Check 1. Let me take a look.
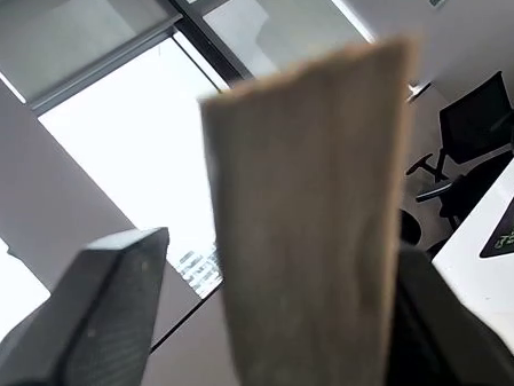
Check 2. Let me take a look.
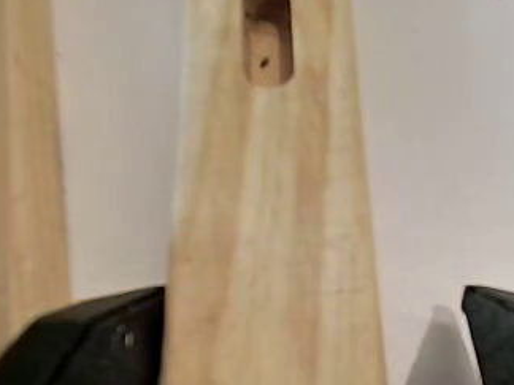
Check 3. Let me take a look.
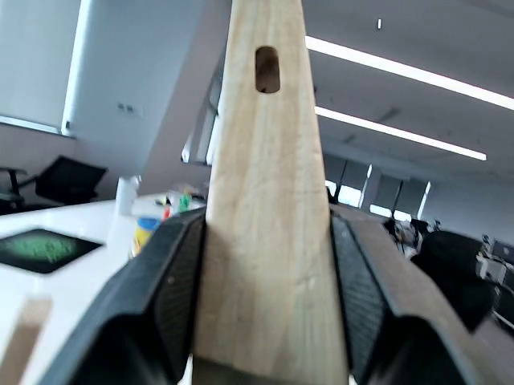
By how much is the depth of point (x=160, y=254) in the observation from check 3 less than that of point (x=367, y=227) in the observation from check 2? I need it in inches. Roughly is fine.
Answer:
1
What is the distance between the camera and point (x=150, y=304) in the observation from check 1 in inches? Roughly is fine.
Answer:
3
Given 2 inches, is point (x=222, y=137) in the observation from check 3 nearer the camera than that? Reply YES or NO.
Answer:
NO
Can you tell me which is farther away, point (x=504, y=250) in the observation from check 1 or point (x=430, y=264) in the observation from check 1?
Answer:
point (x=504, y=250) in the observation from check 1
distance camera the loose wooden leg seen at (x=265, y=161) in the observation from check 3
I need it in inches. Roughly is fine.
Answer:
3
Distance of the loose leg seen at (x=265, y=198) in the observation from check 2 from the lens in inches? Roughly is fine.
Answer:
4
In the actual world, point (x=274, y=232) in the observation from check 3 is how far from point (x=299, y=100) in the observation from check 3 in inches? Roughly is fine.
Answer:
2
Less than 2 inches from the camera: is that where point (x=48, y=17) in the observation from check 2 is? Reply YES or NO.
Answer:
NO
